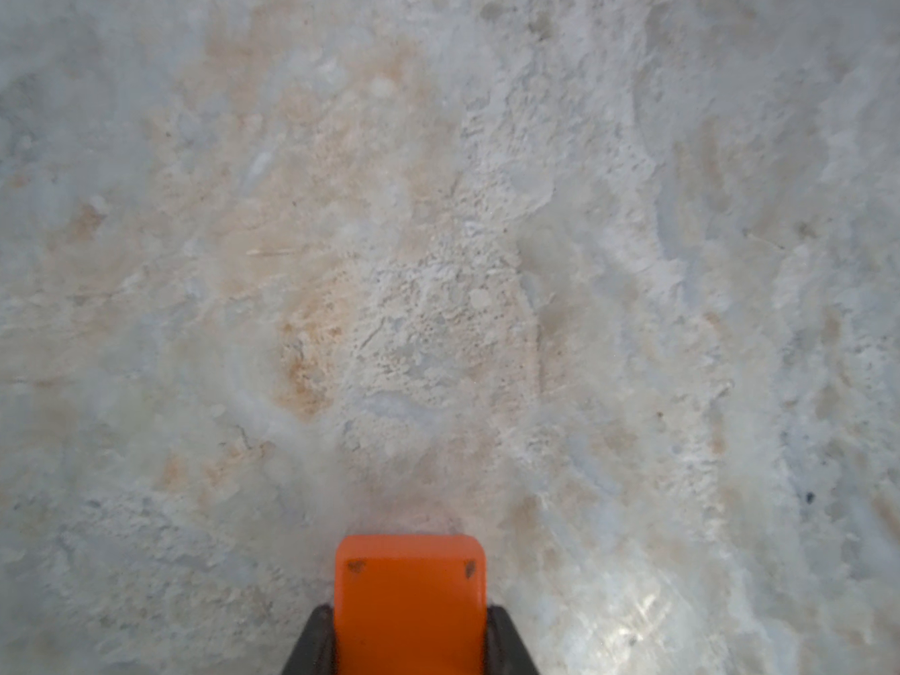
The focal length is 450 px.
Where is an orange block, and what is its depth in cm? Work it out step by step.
Pixel: (409, 582)
Edges: (336, 649), (482, 649)
Size in the image = 482 - 336 = 146 px
Physical size: about 2.7 cm
Distance from the camera = focal length * physical size / size in the image = 450 * 2.7 / 146 = 8.3 cm
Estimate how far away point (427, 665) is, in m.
0.08
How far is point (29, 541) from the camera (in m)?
0.10
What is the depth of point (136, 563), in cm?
10.0
